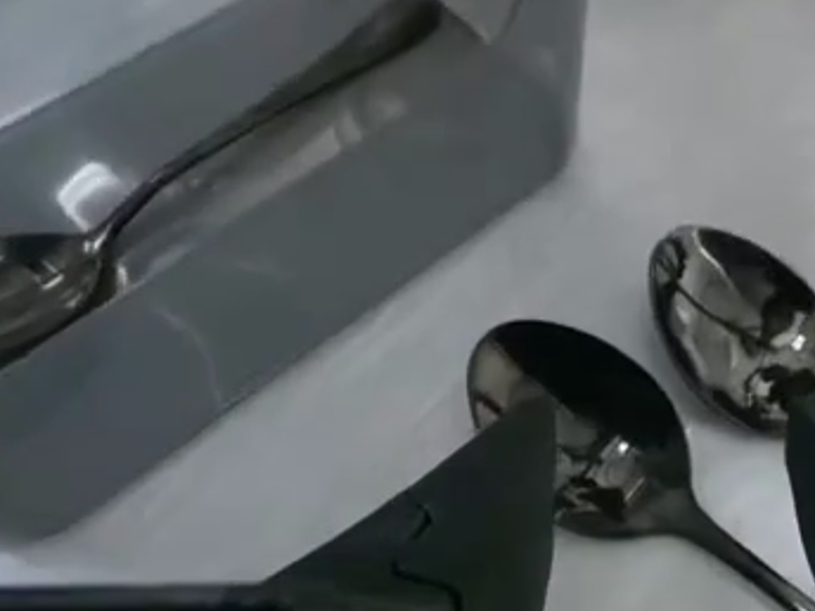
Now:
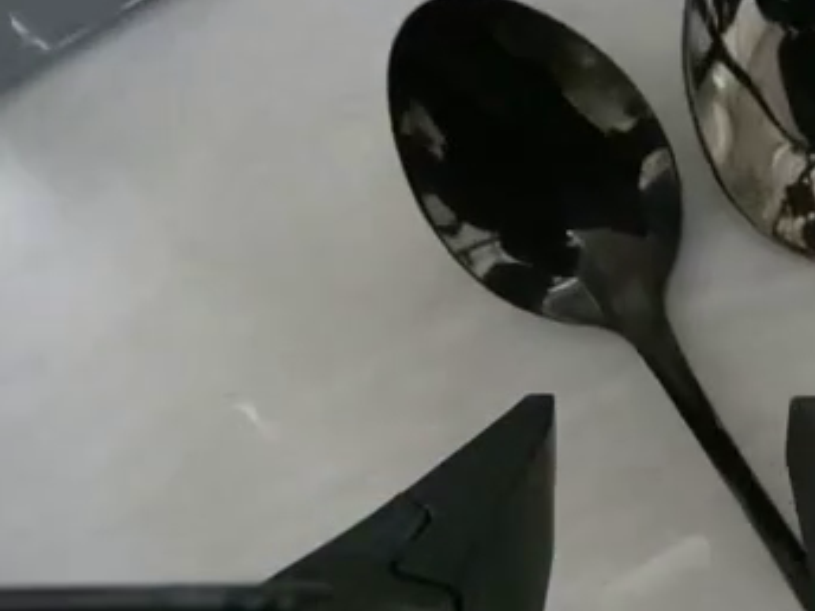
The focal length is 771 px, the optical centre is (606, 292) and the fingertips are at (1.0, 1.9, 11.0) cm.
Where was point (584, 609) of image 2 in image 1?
out of view
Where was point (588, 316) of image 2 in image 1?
[646, 527]
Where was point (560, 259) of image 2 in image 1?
[614, 498]
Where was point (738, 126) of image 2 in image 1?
[704, 352]
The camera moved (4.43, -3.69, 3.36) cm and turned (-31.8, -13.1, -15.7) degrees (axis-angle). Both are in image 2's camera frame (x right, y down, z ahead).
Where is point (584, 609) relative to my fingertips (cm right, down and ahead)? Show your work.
Match in image 1: out of view, so can't triangulate
Estimated depth ≈ 12.2 cm
Right of the camera = (x - centre x) * depth / focal length = (584 - 606) * 12.2 / 771 = -0.3 cm
Down from the camera = (y - centre y) * depth / focal length = (609 - 292) * 12.2 / 771 = 5.0 cm
From the fingertips = (right, down, depth) - fingertips = (-0.3, 5.0, 12.2) - (1.0, 1.9, 11.0) = (-1.3, 3.1, 1.2) cm
Between the fingers? no
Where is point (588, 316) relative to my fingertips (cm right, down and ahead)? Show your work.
Match in image 1: (646, 527)
Lens distortion: small
Without the rotation = (646, 527) rotated by (31.8, 13.1, 15.7) degrees = (822, 119)
Parallax in x = 822 - 588 = 234 px
Pixels from centre = 822 - 606 = 216 px
Depth = (focal length * move right - pixels from centre * move ahead) / parallax = (771 * 4.43 - 216 * 3.36) / 234 = (3415.53 - 725.76) / 234 = 2689.77 / 234 = 11.5 cm
Right of the camera = (x - centre x) * depth / focal length = (588 - 606) * 11.5 / 771 = -0.3 cm
Down from the camera = (y - centre y) * depth / focal length = (316 - 292) * 11.5 / 771 = 0.4 cm
From the fingertips = (right, down, depth) - fingertips = (-0.3, 0.4, 11.5) - (1.0, 1.9, 11.0) = (-1.3, -1.5, 0.5) cm
Between the fingers? maybe
